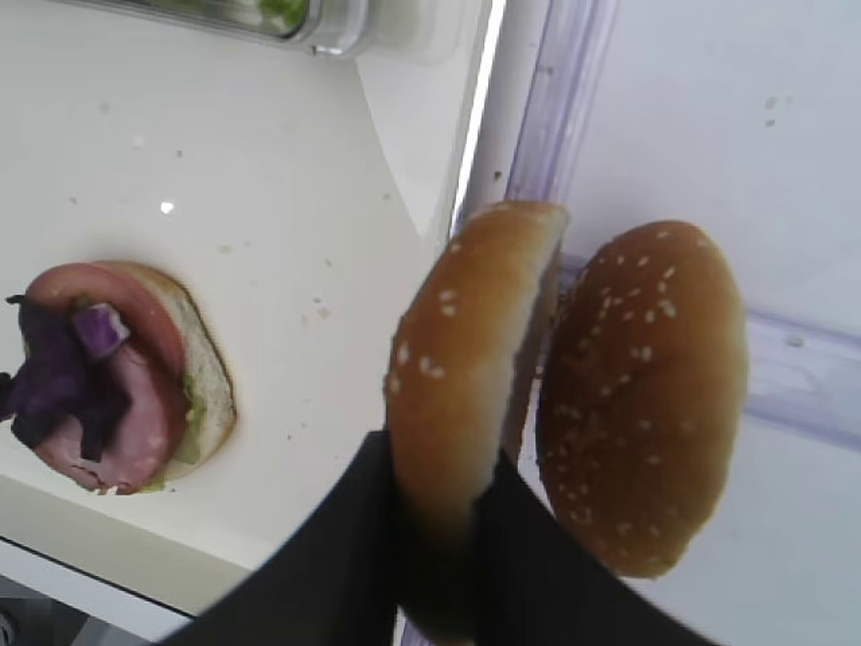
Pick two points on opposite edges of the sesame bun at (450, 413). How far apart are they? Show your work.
True span ~ 6.8 cm
Edge pixels: (403, 600), (505, 202)
Span in pixels = sqrt((505 - 403)**2 + (600 - 202)**2) = 411 px
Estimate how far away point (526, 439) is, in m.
0.231
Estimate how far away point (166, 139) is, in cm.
23.3
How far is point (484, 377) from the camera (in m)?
0.091
